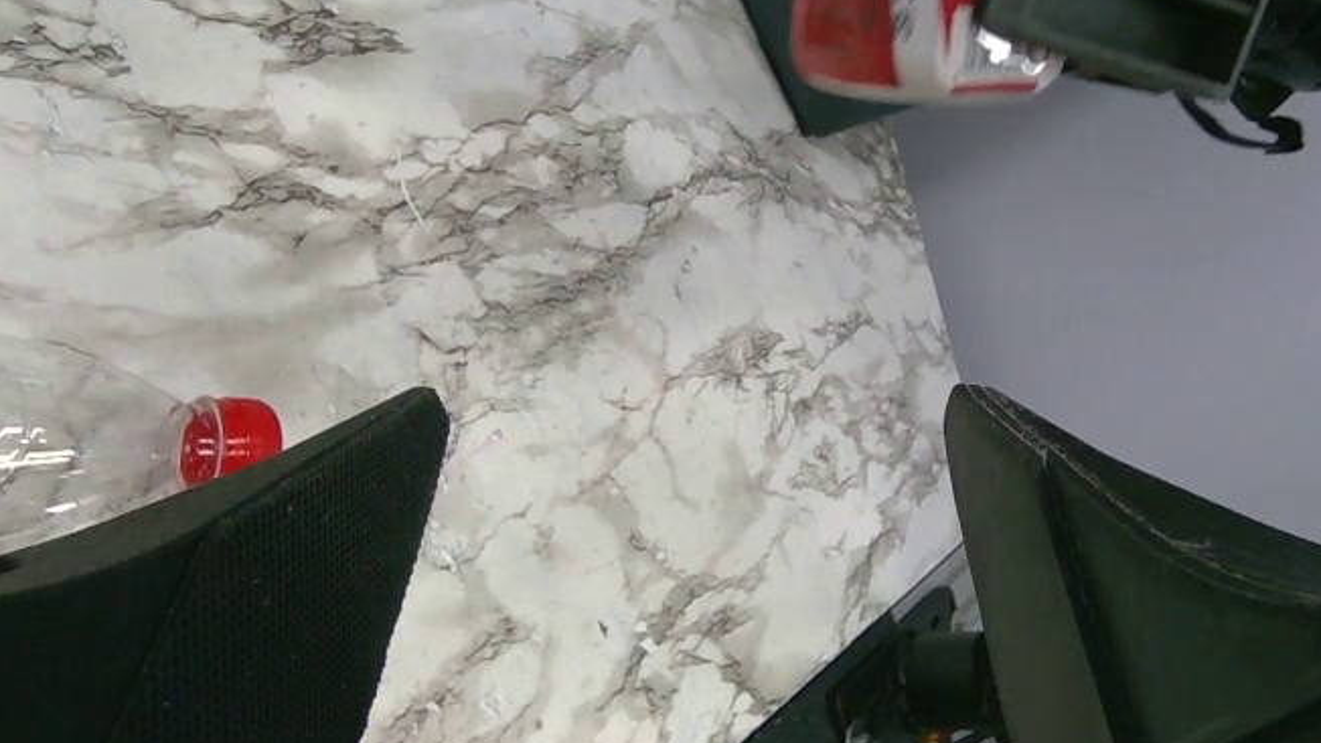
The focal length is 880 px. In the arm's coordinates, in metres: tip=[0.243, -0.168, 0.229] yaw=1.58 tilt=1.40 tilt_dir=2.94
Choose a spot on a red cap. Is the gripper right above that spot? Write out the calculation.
Red cap: pixel (236, 440)
Where the gripper would land: (154, 538)
Gap right in the image ≈ 0.000 m
Gap up in the image ≈ 0.024 m
Image right, in the arm's axes = (cos(yaw), sin(yaw)) = (cos(1.58), sin(1.58)) = (-0.009, 1.000)
Image up, in the arm's axes = (-sin(yaw), cos(yaw)) = (-1.000, -0.009)
Move = gap right · image right + gap up · image up = 0.000 · (-0.009, 1.000) + 0.024 · (-1.000, -0.009) = (-0.024, 0.000) m
Target = tip + move = (0.243, -0.168) + (-0.024, 0.000) = (0.219, -0.168) m
Distance to move = √((-0.024)² + 0.000²) = 0.024 m
Lined up (within 0.02 m)? 0.024 ≥ 0.02, so no
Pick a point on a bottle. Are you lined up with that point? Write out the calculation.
Bottle: pixel (27, 440)
Where the gripper would land: (154, 538)
Gap right in the image ≈ -0.040 m
Gap up in the image ≈ 0.023 m
Image right, in the arm's axes = (cos(yaw), sin(yaw)) = (cos(1.58), sin(1.58)) = (-0.009, 1.000)
Image up, in the arm's axes = (-sin(yaw), cos(yaw)) = (-1.000, -0.009)
Move = gap right · image right + gap up · image up = -0.040 · (-0.009, 1.000) + 0.023 · (-1.000, -0.009) = (-0.023, -0.040) m
Target = tip + move = (0.243, -0.168) + (-0.023, -0.040) = (0.220, -0.208) m
Distance to move = √((-0.023)² + (-0.040)²) = 0.046 m
Lined up (within 0.02 m)? 0.046 ≥ 0.02, so no
